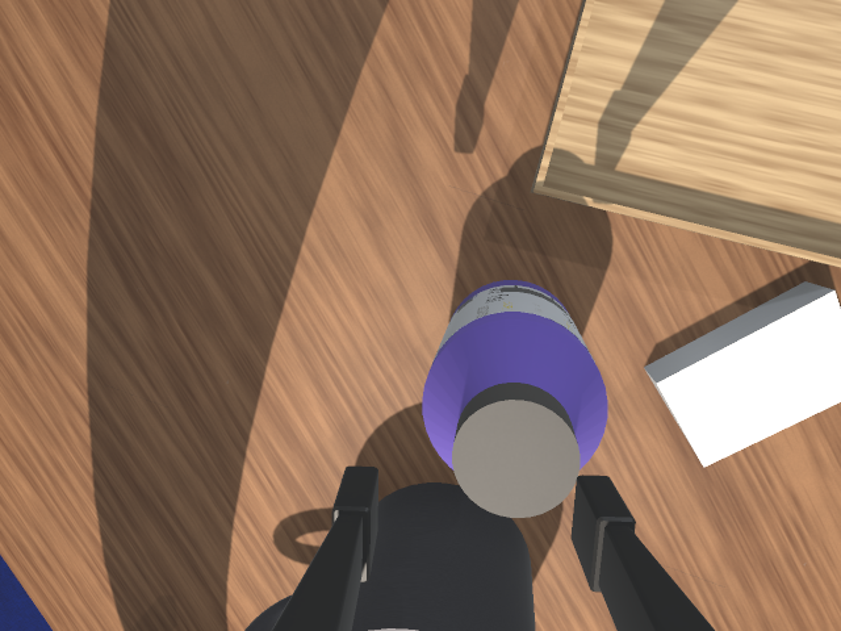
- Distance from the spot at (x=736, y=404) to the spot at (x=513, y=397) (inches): 5.4
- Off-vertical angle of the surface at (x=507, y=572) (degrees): 0
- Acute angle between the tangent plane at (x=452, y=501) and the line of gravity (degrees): 0
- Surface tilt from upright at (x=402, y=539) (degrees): 0
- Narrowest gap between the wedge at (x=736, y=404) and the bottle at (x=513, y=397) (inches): 1.1
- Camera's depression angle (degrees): 76
